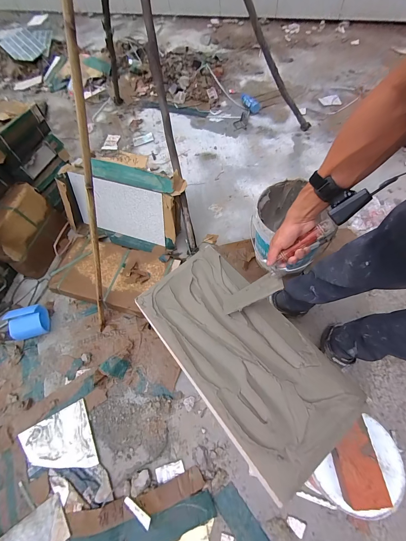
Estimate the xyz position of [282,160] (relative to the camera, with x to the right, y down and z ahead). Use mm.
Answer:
(539, -747, 1603)

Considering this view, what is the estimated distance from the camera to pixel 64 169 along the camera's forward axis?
4.053 ft

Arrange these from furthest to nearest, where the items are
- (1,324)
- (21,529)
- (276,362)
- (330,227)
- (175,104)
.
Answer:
(175,104) → (1,324) → (21,529) → (276,362) → (330,227)

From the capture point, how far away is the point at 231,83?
200.8cm

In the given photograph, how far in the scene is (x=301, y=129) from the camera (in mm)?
1713

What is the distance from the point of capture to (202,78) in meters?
1.95

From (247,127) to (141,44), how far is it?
1269mm

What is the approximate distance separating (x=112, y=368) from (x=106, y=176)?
0.93 m

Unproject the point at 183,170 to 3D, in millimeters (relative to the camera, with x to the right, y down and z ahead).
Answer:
(-132, -686, 1630)

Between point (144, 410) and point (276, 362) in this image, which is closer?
point (276, 362)

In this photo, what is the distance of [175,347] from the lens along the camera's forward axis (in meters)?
0.66

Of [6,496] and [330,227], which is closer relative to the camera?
[330,227]

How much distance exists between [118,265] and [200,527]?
3.657 feet

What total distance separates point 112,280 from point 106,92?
181.4 centimetres

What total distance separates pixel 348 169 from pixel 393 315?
0.56m

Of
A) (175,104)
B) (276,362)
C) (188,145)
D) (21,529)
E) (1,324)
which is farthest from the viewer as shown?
(175,104)

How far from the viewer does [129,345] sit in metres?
1.09

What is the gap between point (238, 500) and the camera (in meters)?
0.85

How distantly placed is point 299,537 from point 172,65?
2821 mm

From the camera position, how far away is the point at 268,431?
540 millimetres

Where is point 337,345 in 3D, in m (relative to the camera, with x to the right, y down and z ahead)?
(0.513, 0.287, 0.904)

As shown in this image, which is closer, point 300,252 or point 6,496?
point 300,252

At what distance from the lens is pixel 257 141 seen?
5.579 ft
